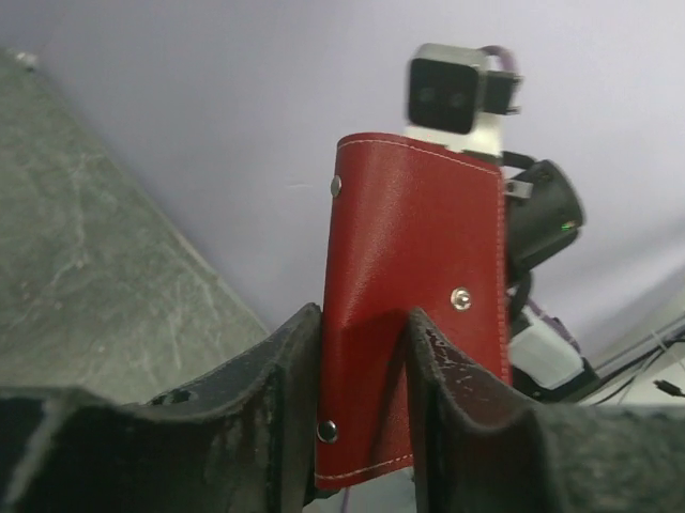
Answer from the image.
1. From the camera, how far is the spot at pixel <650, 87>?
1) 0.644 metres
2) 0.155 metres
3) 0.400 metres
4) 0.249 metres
1) 0.644 metres
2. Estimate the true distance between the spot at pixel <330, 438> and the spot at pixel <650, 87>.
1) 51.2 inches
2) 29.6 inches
2) 29.6 inches
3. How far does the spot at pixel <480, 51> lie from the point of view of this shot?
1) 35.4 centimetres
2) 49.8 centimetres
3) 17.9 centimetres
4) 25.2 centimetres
4) 25.2 centimetres
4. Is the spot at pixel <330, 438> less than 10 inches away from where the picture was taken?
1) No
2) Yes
2) Yes
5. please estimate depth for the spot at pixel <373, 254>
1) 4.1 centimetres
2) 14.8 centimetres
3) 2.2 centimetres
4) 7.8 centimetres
2) 14.8 centimetres
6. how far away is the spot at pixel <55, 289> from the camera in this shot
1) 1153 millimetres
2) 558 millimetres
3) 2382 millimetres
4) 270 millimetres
2) 558 millimetres
